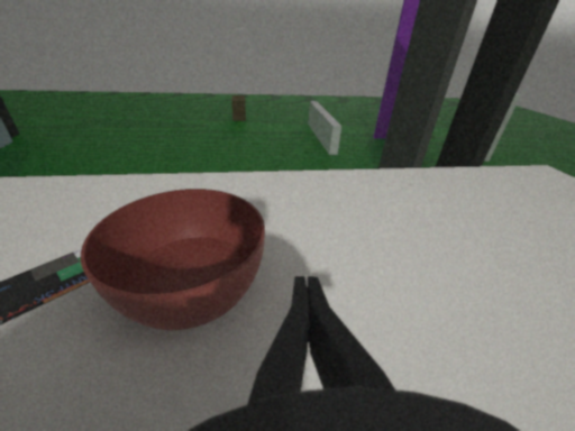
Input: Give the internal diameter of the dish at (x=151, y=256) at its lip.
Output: around 13.4 cm
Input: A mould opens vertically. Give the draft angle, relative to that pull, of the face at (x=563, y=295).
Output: around 90 deg
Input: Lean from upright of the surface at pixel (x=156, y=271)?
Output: around 90 deg
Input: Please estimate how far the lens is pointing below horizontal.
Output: around 34 deg
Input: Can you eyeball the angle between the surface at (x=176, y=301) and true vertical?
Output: around 2 deg
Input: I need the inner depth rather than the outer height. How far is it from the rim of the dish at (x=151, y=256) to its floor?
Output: around 5.2 cm
